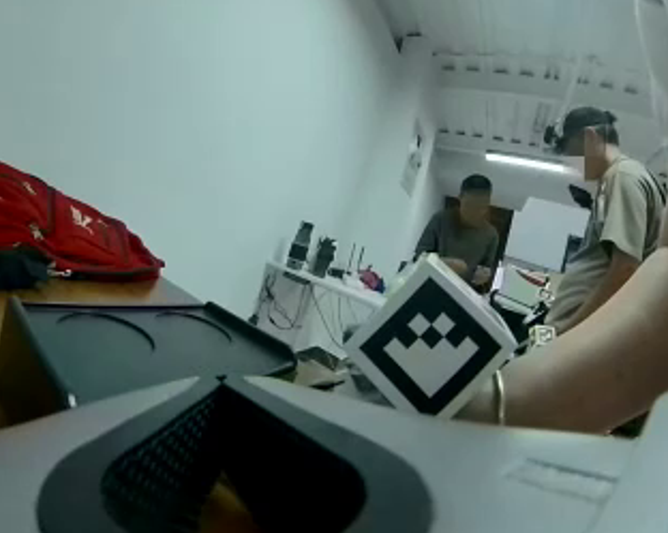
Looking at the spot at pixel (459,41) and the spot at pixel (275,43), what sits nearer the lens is the spot at pixel (275,43).
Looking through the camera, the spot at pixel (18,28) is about 0.38 m away.
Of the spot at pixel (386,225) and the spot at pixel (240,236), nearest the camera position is the spot at pixel (240,236).
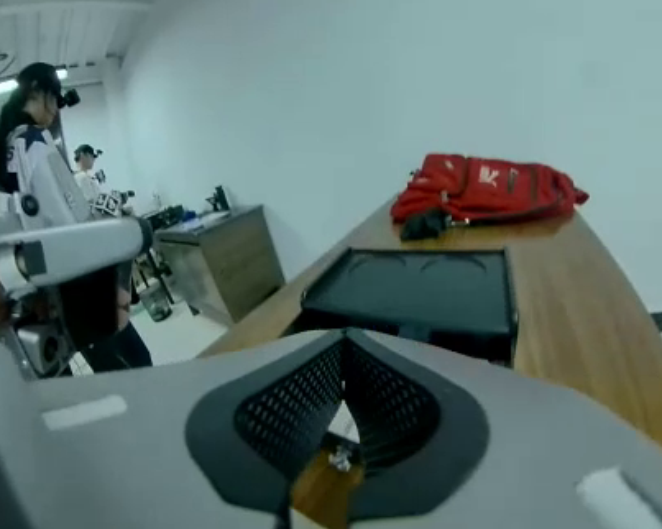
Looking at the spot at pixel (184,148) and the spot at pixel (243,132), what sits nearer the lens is the spot at pixel (243,132).
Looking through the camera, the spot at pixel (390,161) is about 0.95 m away.
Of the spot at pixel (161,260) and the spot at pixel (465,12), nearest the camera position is the spot at pixel (465,12).
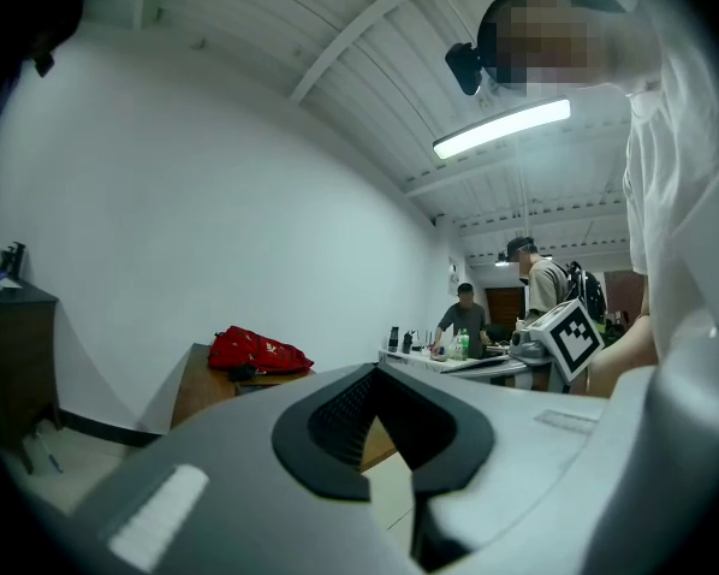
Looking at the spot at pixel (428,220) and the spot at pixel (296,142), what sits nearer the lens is the spot at pixel (296,142).
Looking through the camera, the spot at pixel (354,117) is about 1.40 m away.
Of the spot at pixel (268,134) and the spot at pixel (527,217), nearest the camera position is the spot at pixel (268,134).
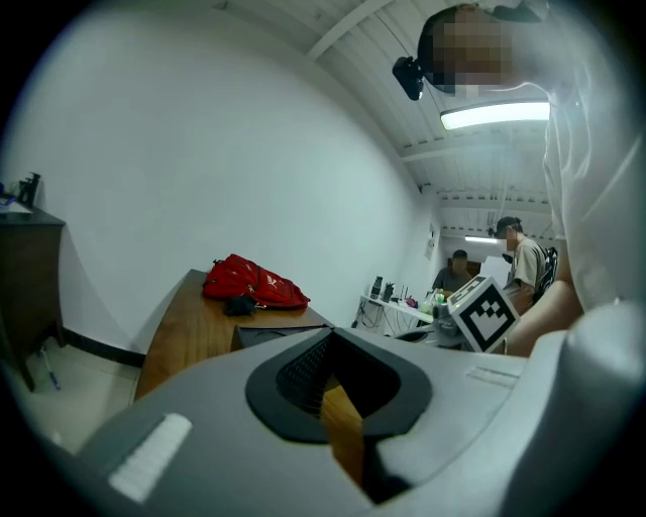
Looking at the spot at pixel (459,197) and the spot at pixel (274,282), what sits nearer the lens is the spot at pixel (274,282).
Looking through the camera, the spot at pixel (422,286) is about 2.52 m away.
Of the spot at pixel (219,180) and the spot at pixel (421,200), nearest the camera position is the spot at pixel (219,180).
